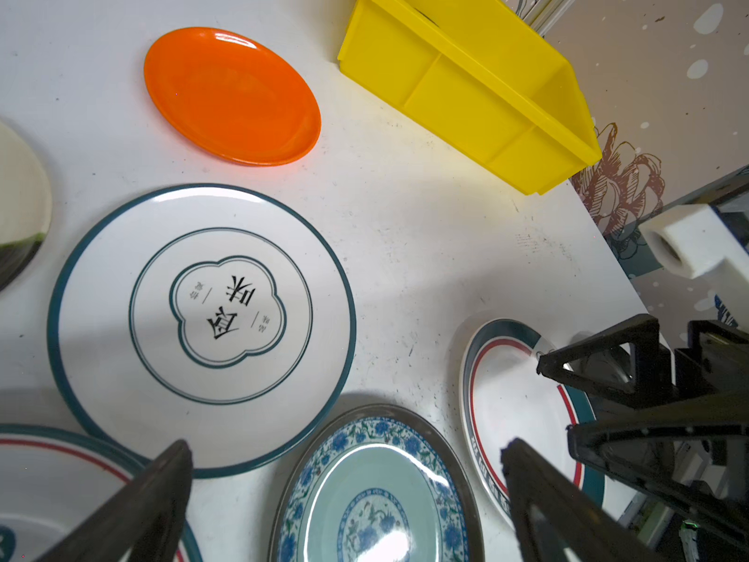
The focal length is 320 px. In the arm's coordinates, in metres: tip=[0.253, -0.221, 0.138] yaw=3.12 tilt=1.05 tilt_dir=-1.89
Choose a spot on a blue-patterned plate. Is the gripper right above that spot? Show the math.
Blue-patterned plate: pixel (378, 498)
Going straight down, the gripper lands at: (260, 458)
Error right in the image ≈ 0.086 m
Error up in the image ≈ -0.022 m
Image right, in the arm's axes = (cos(yaw), sin(yaw)) = (cos(3.12), sin(3.12)) = (-1.000, 0.022)
Image up, in the arm's axes = (-sin(yaw), cos(yaw)) = (-0.022, -1.000)
Move = error right × image right + error up × image up = 0.086 × (-1.000, 0.022) + (-0.022) × (-0.022, -1.000) = (-0.086, 0.024) m
New position = tip + move = (0.253, -0.221) + (-0.086, 0.024) = (0.167, -0.197) m
Distance to move = √((-0.086)² + 0.024²) = 0.089 m
Lined up (within 0.02 m)? 0.089 ≥ 0.02, so no
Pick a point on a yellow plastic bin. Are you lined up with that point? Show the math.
Yellow plastic bin: pixel (456, 63)
Going straight down, the gripper lands at: (260, 458)
Error right in the image ≈ 0.151 m
Error up in the image ≈ 0.357 m
Image right, in the arm's axes = (cos(yaw), sin(yaw)) = (cos(3.12), sin(3.12)) = (-1.000, 0.022)
Image up, in the arm's axes = (-sin(yaw), cos(yaw)) = (-0.022, -1.000)
Move = error right × image right + error up × image up = 0.151 × (-1.000, 0.022) + 0.357 × (-0.022, -1.000) = (-0.159, -0.354) m
New position = tip + move = (0.253, -0.221) + (-0.159, -0.354) = (0.094, -0.575) m
Distance to move = √((-0.159)² + (-0.354)²) = 0.388 m
Lined up (within 0.02 m)? 0.388 ≥ 0.02, so no
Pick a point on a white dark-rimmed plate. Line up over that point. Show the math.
White dark-rimmed plate: pixel (203, 307)
Going straight down, the gripper lands at: (260, 458)
Error right in the image ≈ -0.046 m
Error up in the image ≈ 0.083 m
Image right, in the arm's axes = (cos(yaw), sin(yaw)) = (cos(3.12), sin(3.12)) = (-1.000, 0.022)
Image up, in the arm's axes = (-sin(yaw), cos(yaw)) = (-0.022, -1.000)
Move = error right × image right + error up × image up = -0.046 × (-1.000, 0.022) + 0.083 × (-0.022, -1.000) = (0.044, -0.084) m
New position = tip + move = (0.253, -0.221) + (0.044, -0.084) = (0.297, -0.305) m
Distance to move = √(0.044² + (-0.084)²) = 0.095 m
Already lined up (within 0.02 m)? 0.095 ≥ 0.02, so no
